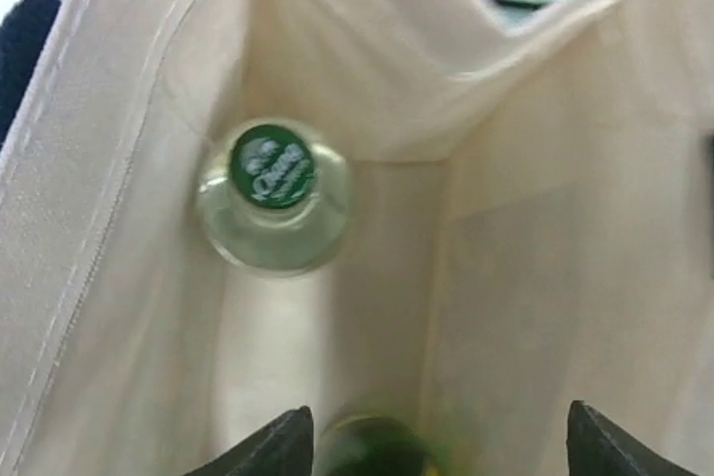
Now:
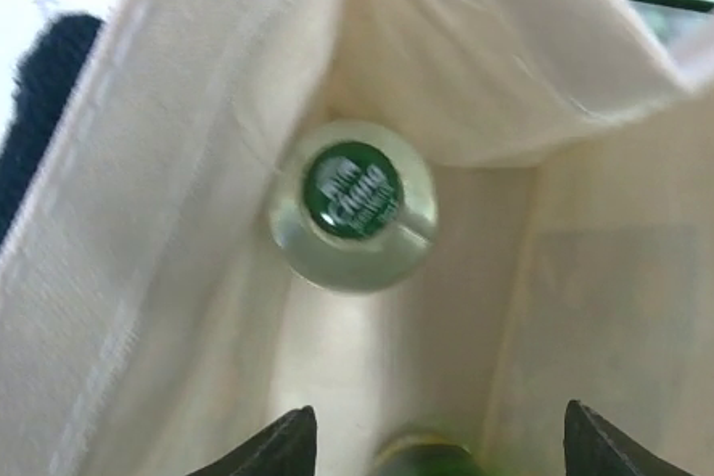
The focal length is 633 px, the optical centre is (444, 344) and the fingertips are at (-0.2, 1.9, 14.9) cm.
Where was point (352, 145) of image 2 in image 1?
[270, 127]
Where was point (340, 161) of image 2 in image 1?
[261, 142]
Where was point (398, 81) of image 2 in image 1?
[305, 73]
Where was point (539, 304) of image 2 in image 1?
[459, 283]
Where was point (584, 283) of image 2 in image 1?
[494, 256]
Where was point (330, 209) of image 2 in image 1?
[254, 184]
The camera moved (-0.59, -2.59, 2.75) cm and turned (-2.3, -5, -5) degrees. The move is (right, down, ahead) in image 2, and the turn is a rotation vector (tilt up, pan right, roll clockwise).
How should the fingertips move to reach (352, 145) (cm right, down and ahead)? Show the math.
Match in image 1: (270, 127)
Lens distortion: small
With the camera's turn undone = (270, 127) rotated by (2.3, 5, 5) degrees = (346, 91)
Disparity in y = 91 − 145 = -54 px
Pixels from centre = 91 − 344 = -253 px
Depth = (focal length × move down − pixels from centre × move ahead) ÷ disparity = (633 × (-2.59) − (-253) × 2.75) ÷ (-54) = (-1639.47 − (-695.75)) ÷ (-54) = -943.72 ÷ (-54) = 17.5 cm
Right of the camera = (x − centre x) × depth ÷ focal length = (352 − 444) × 17.5 ÷ 633 = -2.5 cm
Down from the camera = (y − centre y) × depth ÷ focal length = (145 − 344) × 17.5 ÷ 633 = -5.5 cm
From the fingertips = (right, down, depth) − fingertips = (-2.5, -5.5, 17.5) − (-0.2, 1.9, 14.9) = (-2.3, -7.4, 2.6) cm
Between the fingers? no
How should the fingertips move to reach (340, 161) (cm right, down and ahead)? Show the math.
Match in image 1: (261, 142)
Lens distortion: small
With the camera's turn undone = (261, 142) rotated by (2.3, 5, 5) degrees = (336, 105)
Disparity in y = 105 − 161 = -56 px
Pixels from centre = 105 − 344 = -239 px
Depth = (focal length × move down − pixels from centre × move ahead) ÷ disparity = (633 × (-2.59) − (-239) × 2.75) ÷ (-56) = (-1639.47 − (-657.25)) ÷ (-56) = -982.22 ÷ (-56) = 17.5 cm
Right of the camera = (x − centre x) × depth ÷ focal length = (340 − 444) × 17.5 ÷ 633 = -2.9 cm
Down from the camera = (y − centre y) × depth ÷ focal length = (161 − 344) × 17.5 ÷ 633 = -5.1 cm
From the fingertips = (right, down, depth) − fingertips = (-2.9, -5.1, 17.5) − (-0.2, 1.9, 14.9) = (-2.7, -7.0, 2.6) cm
Between the fingers? no
